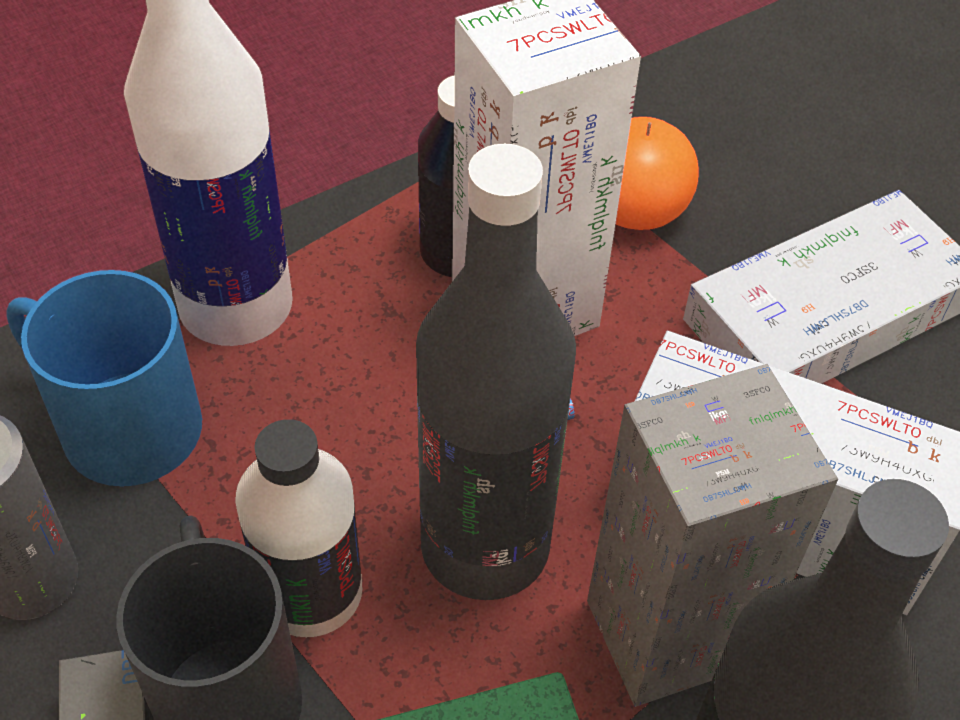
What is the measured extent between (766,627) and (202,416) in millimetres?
425

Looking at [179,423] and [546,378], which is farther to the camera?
[179,423]

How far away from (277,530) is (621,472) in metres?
0.17

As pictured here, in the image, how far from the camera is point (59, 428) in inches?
29.72

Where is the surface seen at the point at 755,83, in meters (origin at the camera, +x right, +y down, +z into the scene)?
(0.216, -0.217, 1.024)

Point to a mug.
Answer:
[209,633]

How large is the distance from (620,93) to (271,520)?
0.955 feet

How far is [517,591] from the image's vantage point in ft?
2.44

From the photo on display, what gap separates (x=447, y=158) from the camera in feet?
2.66

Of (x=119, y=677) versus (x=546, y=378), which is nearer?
(x=546, y=378)

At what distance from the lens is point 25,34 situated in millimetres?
2168

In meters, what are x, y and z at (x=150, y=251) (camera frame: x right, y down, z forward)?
(-0.474, -0.156, 1.881)

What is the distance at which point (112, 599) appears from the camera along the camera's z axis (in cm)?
74.0

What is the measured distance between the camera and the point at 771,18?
42.27 inches

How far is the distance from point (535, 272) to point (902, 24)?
64.1 cm

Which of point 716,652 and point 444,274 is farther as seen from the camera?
point 444,274

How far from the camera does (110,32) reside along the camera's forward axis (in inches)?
85.69

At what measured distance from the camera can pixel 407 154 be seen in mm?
2016
